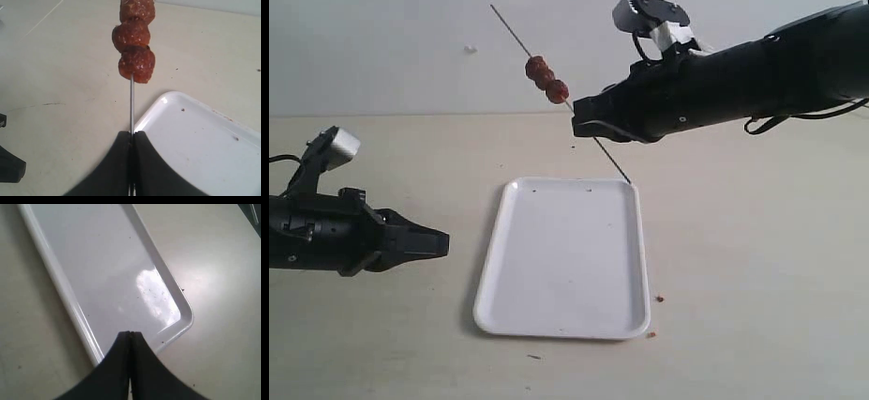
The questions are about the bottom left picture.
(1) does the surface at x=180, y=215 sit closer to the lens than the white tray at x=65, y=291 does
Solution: Nope
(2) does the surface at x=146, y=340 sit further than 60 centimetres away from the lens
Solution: Nope
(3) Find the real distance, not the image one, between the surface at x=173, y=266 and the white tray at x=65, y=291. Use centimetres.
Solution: My estimate is 21.9 centimetres.
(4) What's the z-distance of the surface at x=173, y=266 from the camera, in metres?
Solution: It's 0.371 metres away.
